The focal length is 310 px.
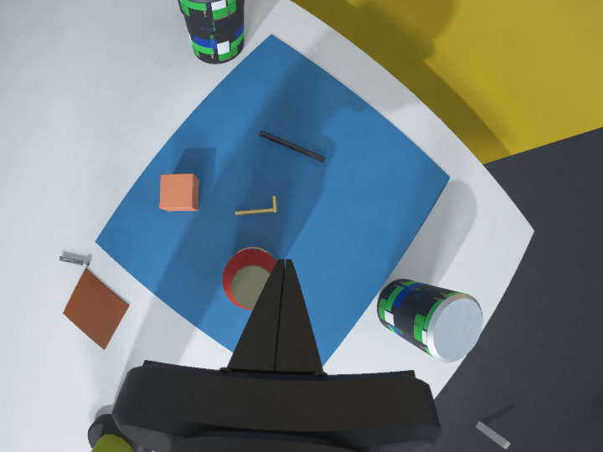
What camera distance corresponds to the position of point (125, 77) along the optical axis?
1.025 feet

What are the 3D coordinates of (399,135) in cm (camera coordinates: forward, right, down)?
(36.3, 12.5, -11.6)

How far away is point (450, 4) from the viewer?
1.353 feet

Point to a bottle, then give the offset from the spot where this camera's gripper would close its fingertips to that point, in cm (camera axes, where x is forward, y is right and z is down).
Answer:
[247, 276], offset (2.7, -2.7, 1.1)

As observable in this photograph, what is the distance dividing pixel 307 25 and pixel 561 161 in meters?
1.85

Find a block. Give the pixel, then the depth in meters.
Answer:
(179, 192), 0.286 meters

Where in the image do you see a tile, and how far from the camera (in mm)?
(95, 309), 296 mm

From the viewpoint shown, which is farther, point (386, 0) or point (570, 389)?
point (570, 389)

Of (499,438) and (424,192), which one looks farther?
(499,438)

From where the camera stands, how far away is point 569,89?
14.28 inches

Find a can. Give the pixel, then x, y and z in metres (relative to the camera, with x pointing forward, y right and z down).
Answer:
[431, 318], at (0.236, 0.111, 0.079)

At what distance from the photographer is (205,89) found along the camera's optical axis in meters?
0.33

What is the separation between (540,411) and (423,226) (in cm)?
204.4

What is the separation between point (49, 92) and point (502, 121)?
2.789ft

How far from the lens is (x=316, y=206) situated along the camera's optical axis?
34.3 centimetres

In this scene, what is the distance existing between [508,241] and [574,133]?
31.6 centimetres

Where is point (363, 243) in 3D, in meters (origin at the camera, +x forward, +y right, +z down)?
(0.350, 0.072, 0.020)

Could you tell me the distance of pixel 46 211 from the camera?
0.29m

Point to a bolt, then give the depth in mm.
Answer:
[74, 261], 290 mm

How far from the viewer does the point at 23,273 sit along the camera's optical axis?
280 mm

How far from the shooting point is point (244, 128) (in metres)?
0.33

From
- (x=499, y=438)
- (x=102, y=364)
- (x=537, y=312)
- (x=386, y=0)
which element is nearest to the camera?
(x=102, y=364)

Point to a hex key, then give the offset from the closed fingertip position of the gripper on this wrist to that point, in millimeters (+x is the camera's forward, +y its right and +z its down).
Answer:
(260, 210), offset (150, -35, -41)
